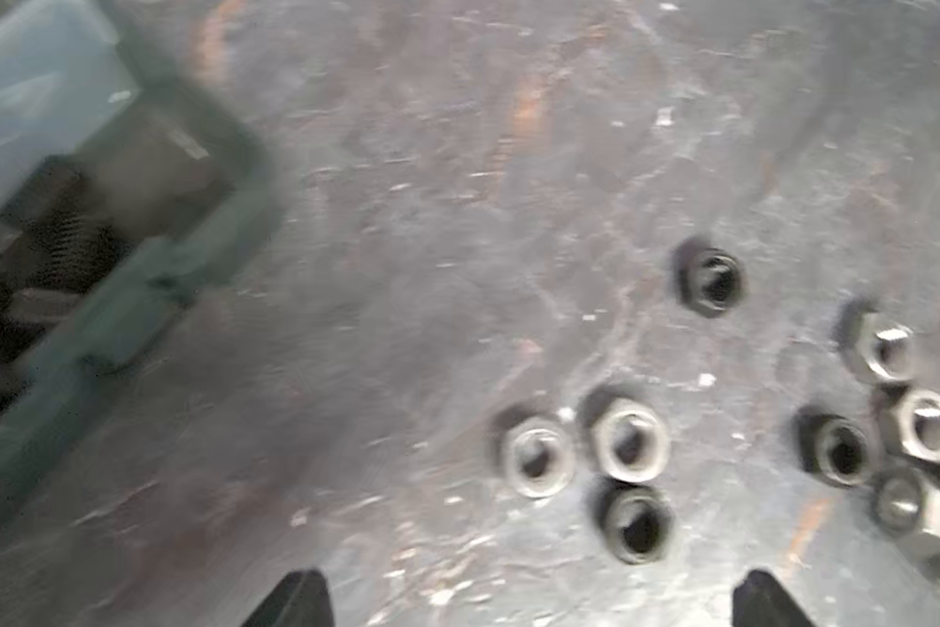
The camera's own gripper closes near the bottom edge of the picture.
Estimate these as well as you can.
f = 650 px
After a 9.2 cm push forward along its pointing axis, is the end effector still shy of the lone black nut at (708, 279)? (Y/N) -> Y
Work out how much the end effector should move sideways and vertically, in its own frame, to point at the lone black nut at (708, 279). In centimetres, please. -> Move the gripper 6.9 cm to the right and 2.9 cm down.
